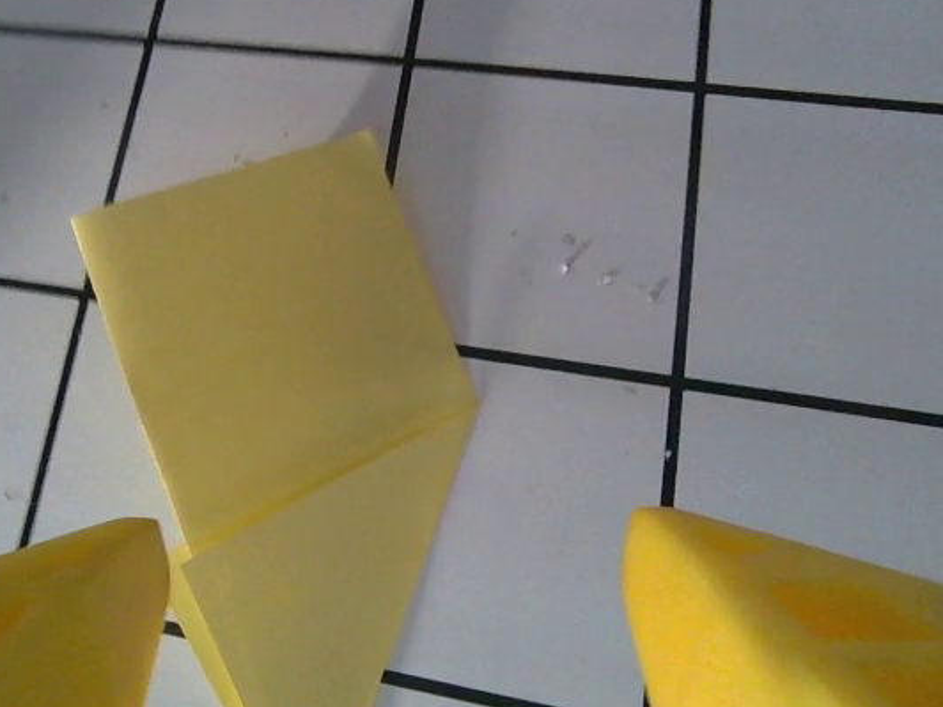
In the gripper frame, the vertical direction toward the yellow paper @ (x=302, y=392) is down.
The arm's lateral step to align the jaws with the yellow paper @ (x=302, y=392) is 0.025 meters to the left.
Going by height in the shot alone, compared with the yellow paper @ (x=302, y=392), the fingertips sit lower.
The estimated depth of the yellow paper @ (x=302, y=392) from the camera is 0.212 meters.
